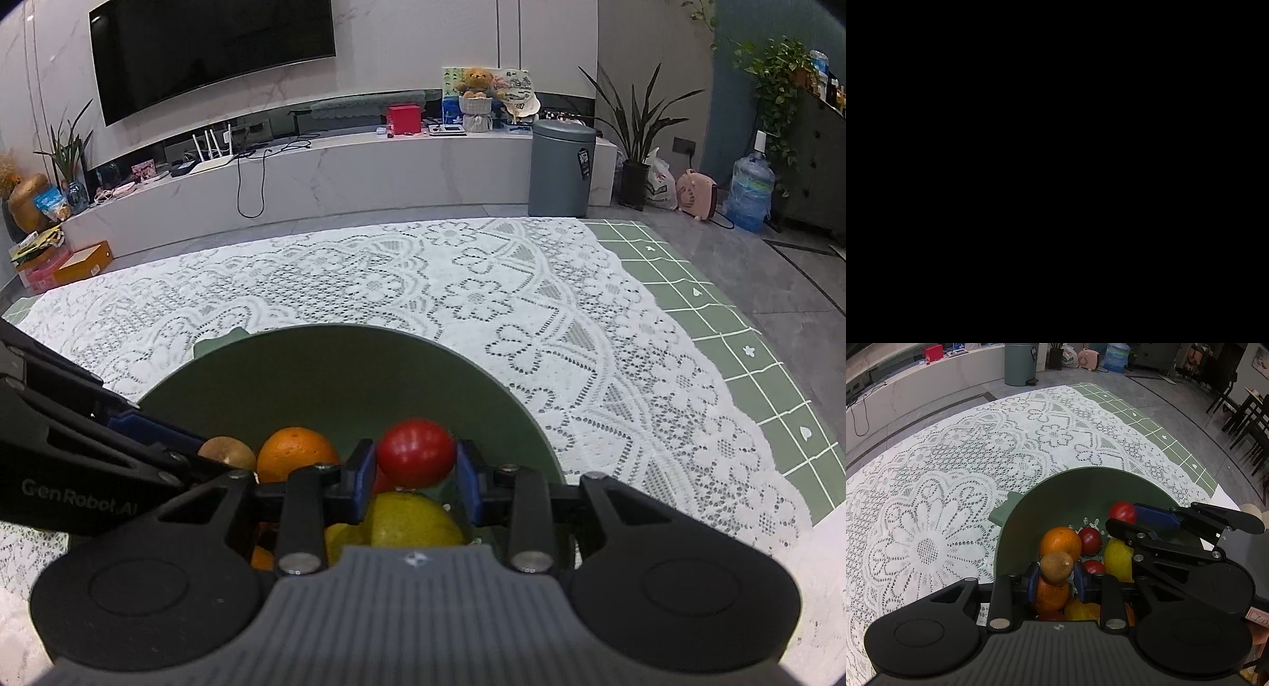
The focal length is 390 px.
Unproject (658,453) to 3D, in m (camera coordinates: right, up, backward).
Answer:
(0.153, -0.062, -0.213)

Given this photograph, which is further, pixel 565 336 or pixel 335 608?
pixel 565 336

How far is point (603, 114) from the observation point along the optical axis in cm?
150.2

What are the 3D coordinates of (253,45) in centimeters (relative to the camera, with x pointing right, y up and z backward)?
(-68.7, 130.5, -117.5)

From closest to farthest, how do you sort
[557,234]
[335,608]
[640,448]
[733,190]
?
[335,608] < [640,448] < [557,234] < [733,190]

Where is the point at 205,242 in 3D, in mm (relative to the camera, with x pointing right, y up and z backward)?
(-931, 500, -1525)

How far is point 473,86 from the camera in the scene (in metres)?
1.418

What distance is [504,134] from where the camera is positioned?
1445 millimetres

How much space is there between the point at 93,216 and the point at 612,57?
8.744 feet

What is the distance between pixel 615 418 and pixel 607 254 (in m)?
0.244

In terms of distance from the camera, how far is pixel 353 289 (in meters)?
0.369

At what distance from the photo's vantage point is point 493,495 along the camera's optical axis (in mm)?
97

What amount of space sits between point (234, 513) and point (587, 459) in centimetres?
20.4

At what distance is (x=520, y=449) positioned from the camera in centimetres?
14.6

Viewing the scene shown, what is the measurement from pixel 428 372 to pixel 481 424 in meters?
0.034

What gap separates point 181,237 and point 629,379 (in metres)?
1.896

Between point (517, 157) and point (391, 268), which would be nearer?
point (391, 268)

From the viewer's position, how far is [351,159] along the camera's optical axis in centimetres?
143.8

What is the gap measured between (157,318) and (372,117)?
1626 millimetres

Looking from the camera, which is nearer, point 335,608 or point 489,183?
point 335,608

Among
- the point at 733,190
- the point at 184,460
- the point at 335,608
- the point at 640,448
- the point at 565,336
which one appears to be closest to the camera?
the point at 335,608

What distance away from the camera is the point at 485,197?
1573 millimetres

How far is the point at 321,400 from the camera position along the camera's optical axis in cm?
20.6
